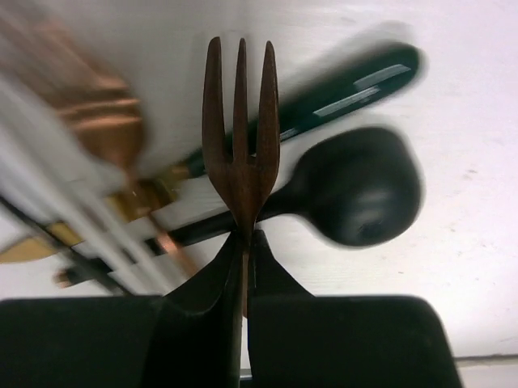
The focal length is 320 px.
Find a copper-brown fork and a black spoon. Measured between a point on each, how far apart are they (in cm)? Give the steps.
Copper-brown fork: at (241, 145), depth ≈ 10.6 cm
Black spoon: at (365, 190), depth ≈ 11.3 cm
Offset in the image plane ≈ 4.6 cm
Depth offset = 11.3 - 10.6 = 0.7 cm
Straight-line distance = sqrt(offset in the image plane^2 + depth offset^2) = sqrt(4.6^2 + 0.7^2) = 4.7 cm
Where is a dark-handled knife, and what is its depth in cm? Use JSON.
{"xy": [348, 85], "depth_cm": 9.9}
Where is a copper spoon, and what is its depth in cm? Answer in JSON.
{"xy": [106, 121], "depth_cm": 10.1}
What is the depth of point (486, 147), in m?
0.12
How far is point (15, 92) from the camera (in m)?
0.10
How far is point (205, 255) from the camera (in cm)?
16.2
